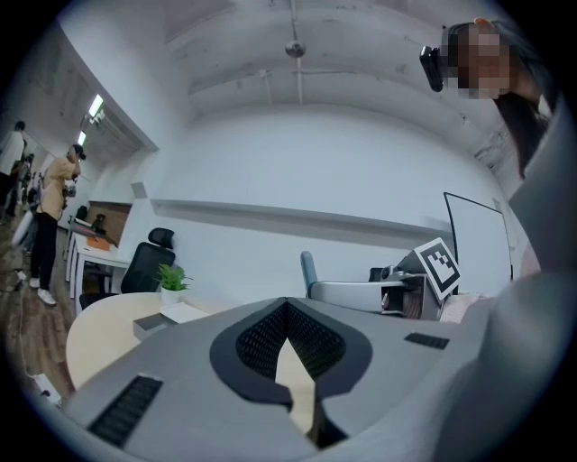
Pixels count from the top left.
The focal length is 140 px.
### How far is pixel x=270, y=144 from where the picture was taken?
119.8 centimeters.

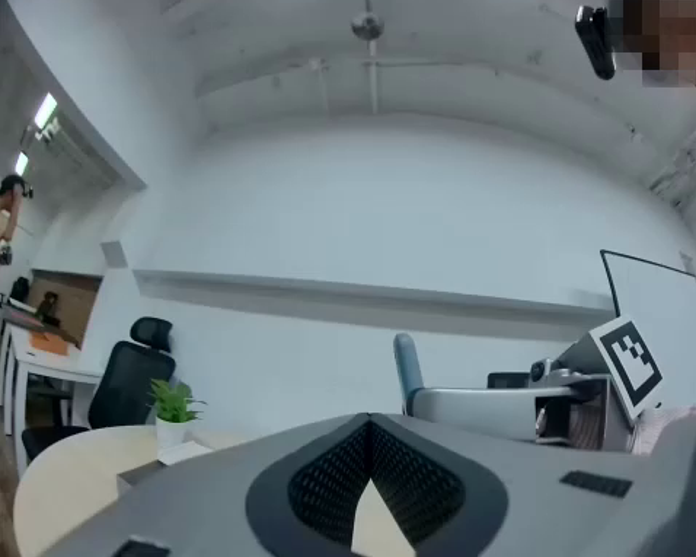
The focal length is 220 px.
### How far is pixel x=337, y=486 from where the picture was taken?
6.8 centimeters.

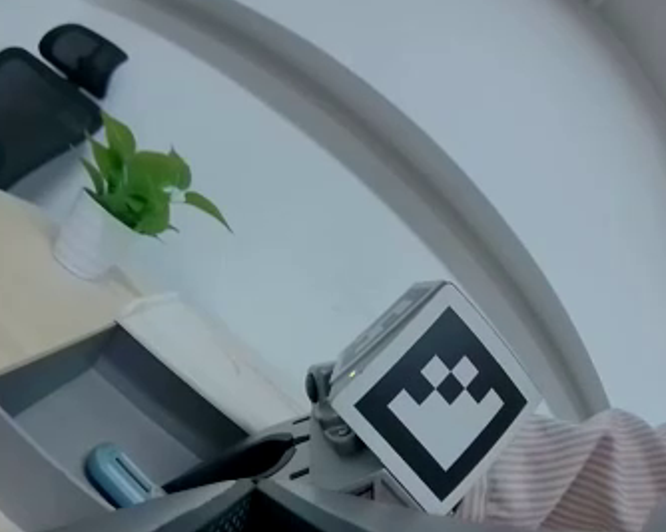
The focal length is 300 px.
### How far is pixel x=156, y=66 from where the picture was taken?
84.0 centimeters.

